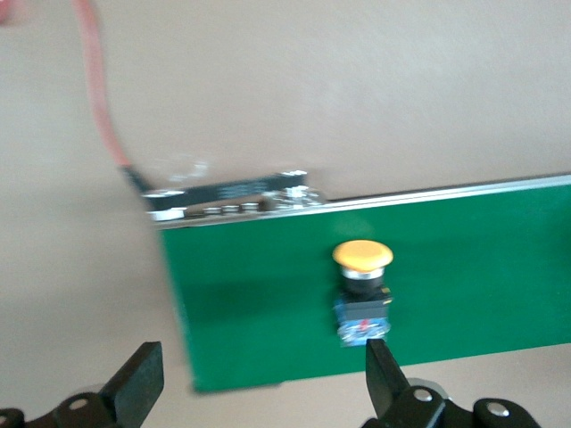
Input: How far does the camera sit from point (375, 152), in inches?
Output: 13
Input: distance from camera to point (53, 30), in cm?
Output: 28
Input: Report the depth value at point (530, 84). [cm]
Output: 32
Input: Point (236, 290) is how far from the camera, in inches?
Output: 11
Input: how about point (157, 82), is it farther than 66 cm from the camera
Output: no
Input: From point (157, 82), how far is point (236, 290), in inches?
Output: 7
